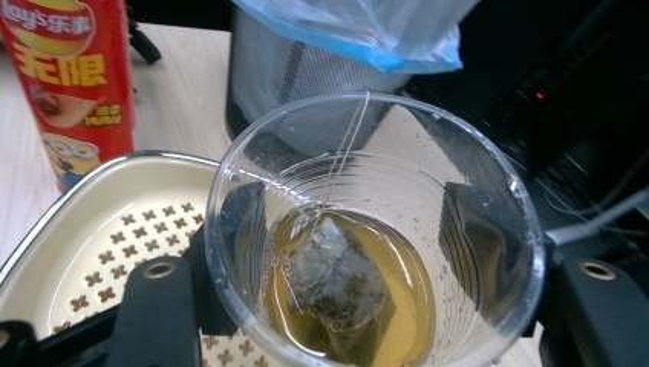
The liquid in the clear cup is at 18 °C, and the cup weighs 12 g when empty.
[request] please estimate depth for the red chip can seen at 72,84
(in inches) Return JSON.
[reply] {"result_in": 8.3}
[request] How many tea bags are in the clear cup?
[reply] There is one tea bag in the cup.
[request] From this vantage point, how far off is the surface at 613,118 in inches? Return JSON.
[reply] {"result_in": 54.2}
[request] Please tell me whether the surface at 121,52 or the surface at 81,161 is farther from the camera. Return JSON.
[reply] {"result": "surface at 81,161"}
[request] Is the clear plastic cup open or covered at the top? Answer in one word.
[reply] Open
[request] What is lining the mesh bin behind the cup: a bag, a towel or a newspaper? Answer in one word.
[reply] Bag
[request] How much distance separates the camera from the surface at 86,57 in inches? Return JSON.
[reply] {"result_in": 7.9}
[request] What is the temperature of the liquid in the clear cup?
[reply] The liquid in the clear cup is at 18 °C.
